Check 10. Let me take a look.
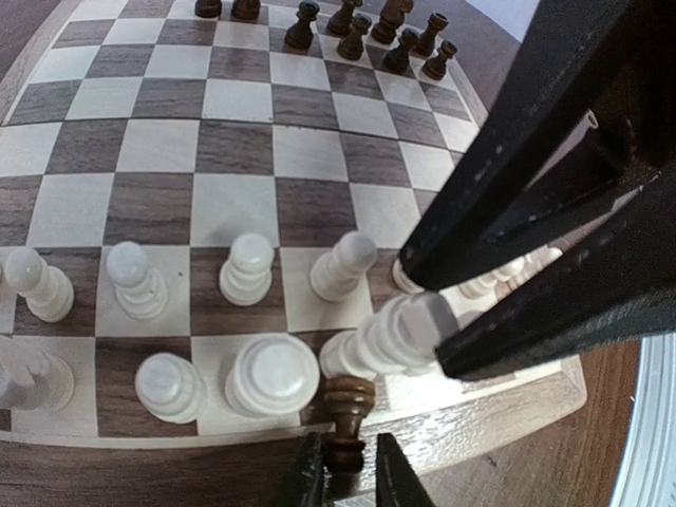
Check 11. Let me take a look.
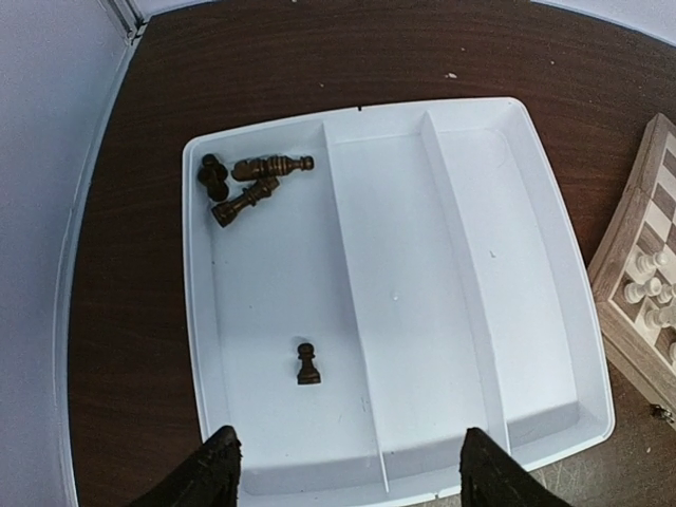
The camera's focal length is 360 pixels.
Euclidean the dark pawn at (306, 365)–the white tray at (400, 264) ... 10 cm
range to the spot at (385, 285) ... 25 cm
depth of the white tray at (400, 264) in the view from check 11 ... 25 cm
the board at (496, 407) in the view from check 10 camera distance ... 12 cm
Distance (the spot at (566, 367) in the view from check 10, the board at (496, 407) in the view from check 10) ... 5 cm
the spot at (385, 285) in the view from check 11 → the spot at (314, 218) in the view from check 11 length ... 7 cm
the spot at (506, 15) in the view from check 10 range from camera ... 41 cm
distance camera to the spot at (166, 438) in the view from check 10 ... 8 cm
